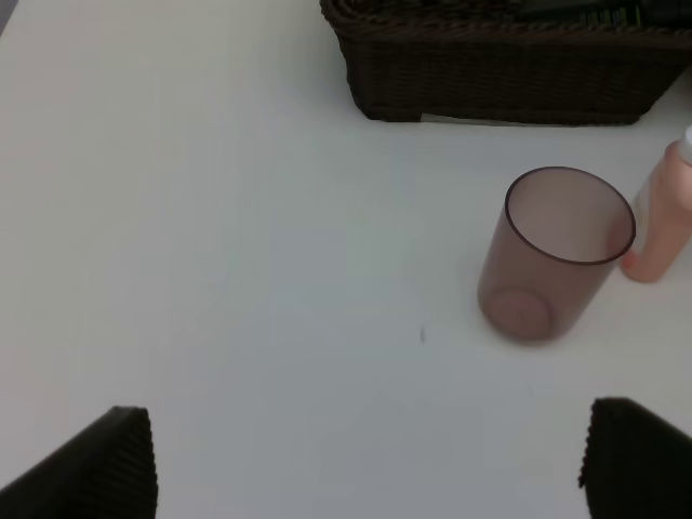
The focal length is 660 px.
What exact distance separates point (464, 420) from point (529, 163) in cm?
23.7

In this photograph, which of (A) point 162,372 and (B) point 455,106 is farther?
(B) point 455,106

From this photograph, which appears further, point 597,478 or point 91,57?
point 91,57

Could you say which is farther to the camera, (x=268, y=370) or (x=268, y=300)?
(x=268, y=300)

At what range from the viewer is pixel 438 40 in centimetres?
46.3

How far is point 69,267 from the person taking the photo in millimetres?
458

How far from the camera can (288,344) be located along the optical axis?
0.43m

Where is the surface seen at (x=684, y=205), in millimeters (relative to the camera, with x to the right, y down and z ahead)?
(209, -30, 408)

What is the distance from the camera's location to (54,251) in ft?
1.53

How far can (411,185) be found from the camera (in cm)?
52.1

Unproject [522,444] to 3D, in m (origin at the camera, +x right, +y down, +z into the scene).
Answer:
(0.106, 0.113, 0.393)

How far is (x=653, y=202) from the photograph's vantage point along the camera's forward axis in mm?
433

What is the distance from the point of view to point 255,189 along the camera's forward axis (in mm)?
512

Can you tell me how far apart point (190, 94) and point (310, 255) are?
206 millimetres

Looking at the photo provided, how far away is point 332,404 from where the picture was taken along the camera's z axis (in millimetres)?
403

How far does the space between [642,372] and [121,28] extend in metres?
0.54

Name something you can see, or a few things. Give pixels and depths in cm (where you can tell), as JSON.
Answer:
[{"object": "pink bottle", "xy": [661, 231], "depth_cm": 43.6}, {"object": "mauve cup", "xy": [557, 254]}]

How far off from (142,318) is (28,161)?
0.596 ft
